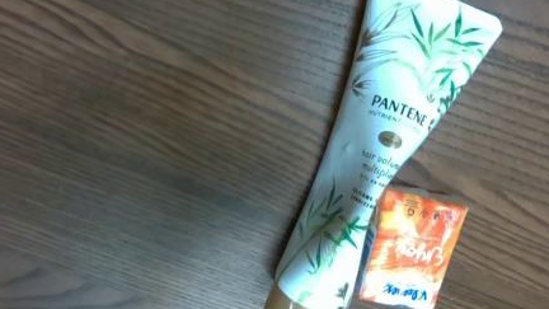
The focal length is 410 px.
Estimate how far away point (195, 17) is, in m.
0.225
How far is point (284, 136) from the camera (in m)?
0.251
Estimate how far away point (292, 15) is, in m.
0.230
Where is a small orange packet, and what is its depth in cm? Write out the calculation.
Position in the image: (418, 219)
Opposite edges: (392, 304), (426, 193)
Apparent size = √((426 - 392)² + (304 - 193)²) = 116 px
Physical size ≈ 7.4 cm
Depth = focal length × physical size / apparent size = 410 × 7.4 / 116 = 26.2 cm
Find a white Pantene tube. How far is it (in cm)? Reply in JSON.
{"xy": [427, 37], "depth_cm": 21.4}
